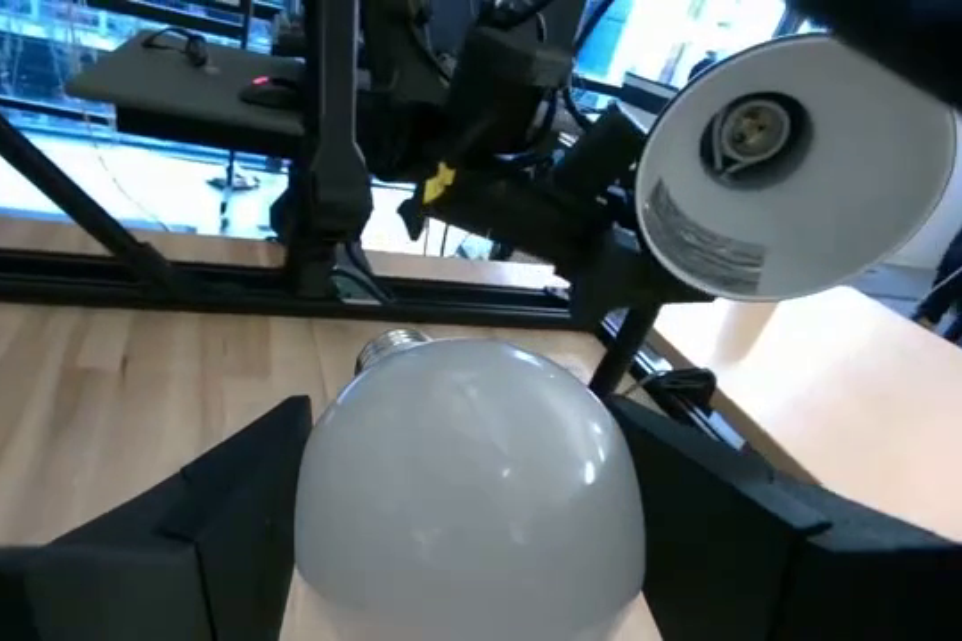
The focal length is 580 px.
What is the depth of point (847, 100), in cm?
27.9
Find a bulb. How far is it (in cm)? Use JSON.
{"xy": [471, 513], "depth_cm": 8.1}
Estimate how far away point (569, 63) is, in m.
0.337
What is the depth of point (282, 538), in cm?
8.6
